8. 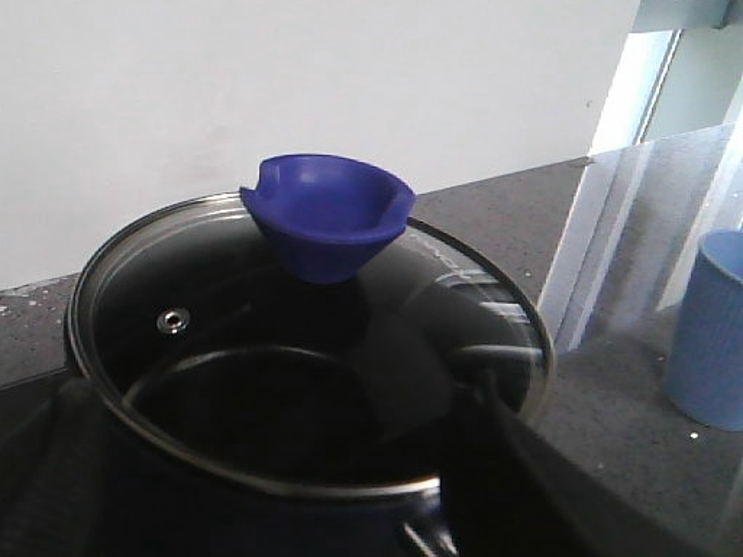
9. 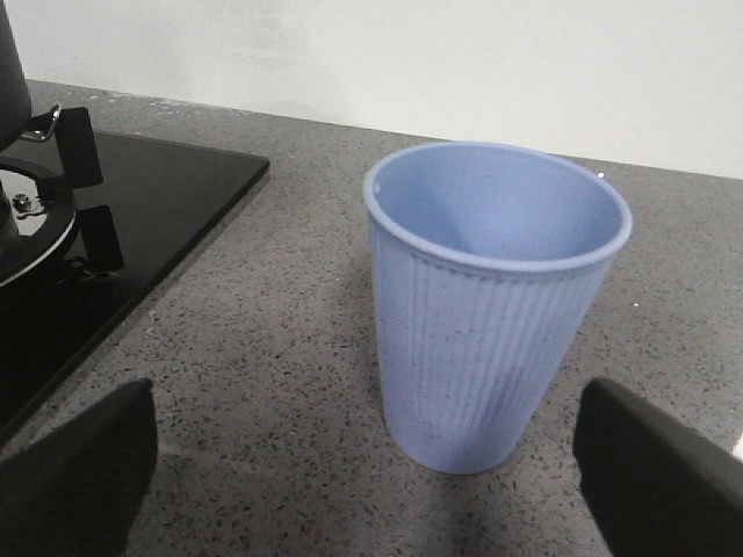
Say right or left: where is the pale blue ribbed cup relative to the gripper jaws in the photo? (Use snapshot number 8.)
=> Right.
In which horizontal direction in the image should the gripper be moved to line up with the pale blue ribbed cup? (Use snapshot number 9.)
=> Right.
